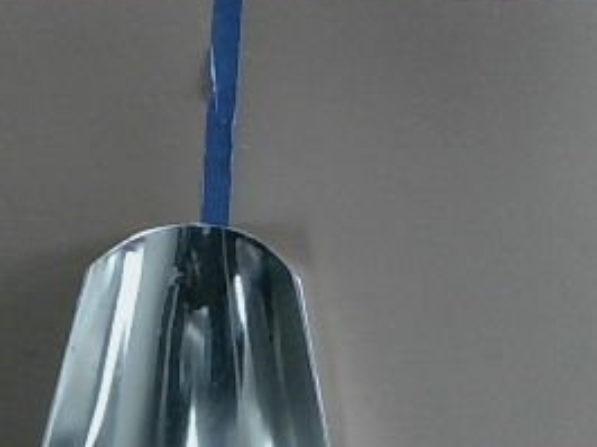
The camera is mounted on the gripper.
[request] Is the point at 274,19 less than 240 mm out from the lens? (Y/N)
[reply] N
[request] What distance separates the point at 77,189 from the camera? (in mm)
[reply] approx. 360 mm
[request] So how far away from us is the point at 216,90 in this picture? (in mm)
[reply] approx. 355 mm
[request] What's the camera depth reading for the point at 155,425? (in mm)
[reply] approx. 339 mm
